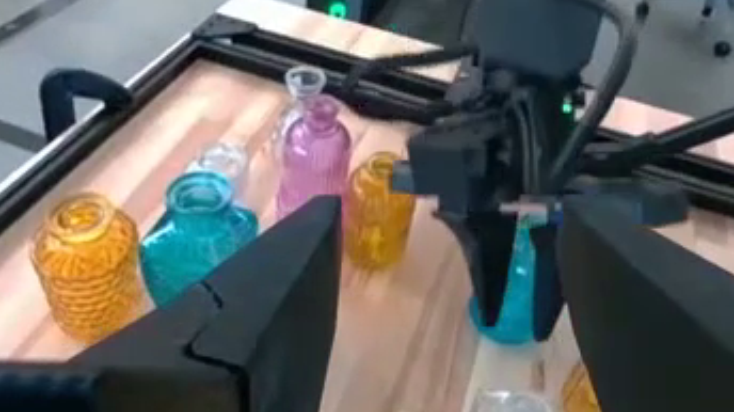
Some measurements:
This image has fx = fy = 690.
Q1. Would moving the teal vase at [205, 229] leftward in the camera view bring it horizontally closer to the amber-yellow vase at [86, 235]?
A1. Yes

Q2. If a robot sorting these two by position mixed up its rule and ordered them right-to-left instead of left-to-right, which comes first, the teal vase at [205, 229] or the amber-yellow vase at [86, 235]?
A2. The teal vase

